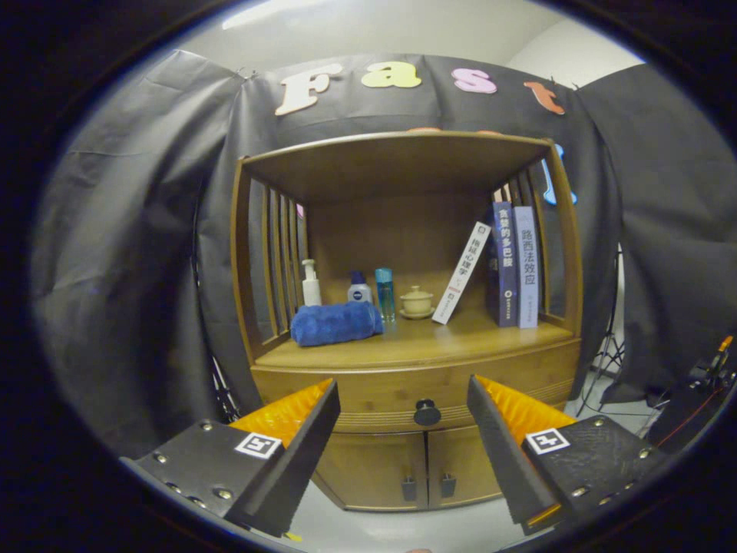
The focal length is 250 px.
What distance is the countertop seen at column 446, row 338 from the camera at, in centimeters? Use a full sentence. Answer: The distance between the lens and the countertop seen at column 446, row 338 is 41.7 centimeters.
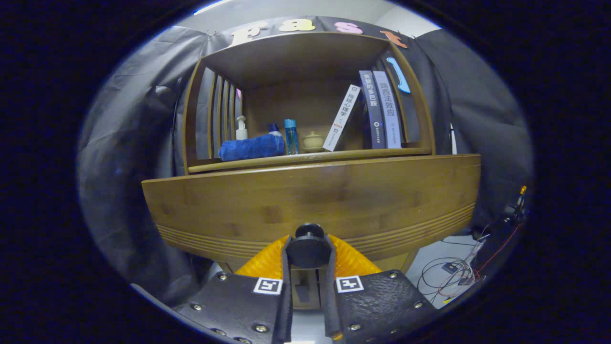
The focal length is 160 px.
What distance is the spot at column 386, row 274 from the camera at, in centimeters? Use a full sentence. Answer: The distance between the lens and the spot at column 386, row 274 is 6.5 centimeters.
